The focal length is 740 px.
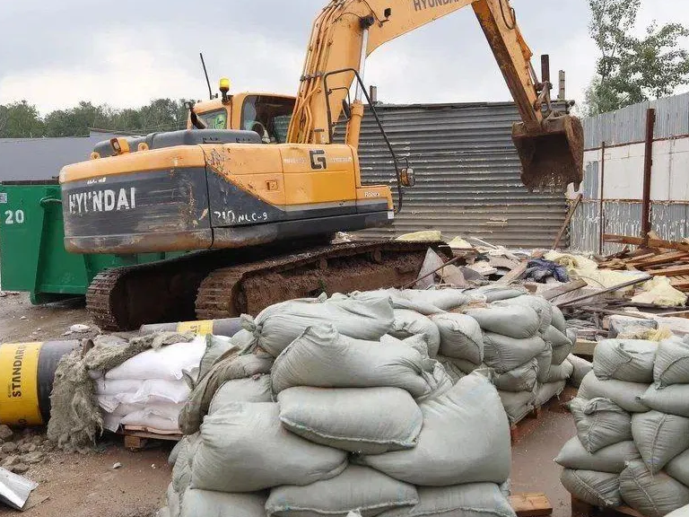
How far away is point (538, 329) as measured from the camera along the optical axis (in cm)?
467

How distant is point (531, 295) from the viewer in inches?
191

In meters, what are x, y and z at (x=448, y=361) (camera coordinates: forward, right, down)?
(3.89, 0.54, 0.53)

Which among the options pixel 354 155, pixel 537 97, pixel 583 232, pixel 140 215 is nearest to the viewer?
pixel 140 215

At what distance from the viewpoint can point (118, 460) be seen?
4342 millimetres

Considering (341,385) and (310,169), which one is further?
(310,169)

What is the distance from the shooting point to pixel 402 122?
56.0ft

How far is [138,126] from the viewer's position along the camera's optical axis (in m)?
60.5

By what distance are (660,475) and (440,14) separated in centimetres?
664

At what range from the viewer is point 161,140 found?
264 inches

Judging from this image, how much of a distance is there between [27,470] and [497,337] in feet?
9.13

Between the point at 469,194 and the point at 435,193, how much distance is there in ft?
2.51

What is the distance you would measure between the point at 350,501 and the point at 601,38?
2464cm

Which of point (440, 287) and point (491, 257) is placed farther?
point (491, 257)

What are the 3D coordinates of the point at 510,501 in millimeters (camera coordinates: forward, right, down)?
(3459, 765, 1116)

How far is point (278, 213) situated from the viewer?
21.8 feet

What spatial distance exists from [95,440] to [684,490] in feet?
10.6

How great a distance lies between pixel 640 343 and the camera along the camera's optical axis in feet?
10.9

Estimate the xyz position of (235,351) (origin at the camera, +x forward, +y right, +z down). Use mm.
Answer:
(3474, -510, 433)

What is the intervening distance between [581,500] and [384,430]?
4.59ft

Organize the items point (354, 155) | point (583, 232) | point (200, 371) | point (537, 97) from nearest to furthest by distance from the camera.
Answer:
point (200, 371) < point (354, 155) < point (537, 97) < point (583, 232)

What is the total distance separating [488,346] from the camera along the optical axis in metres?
4.29
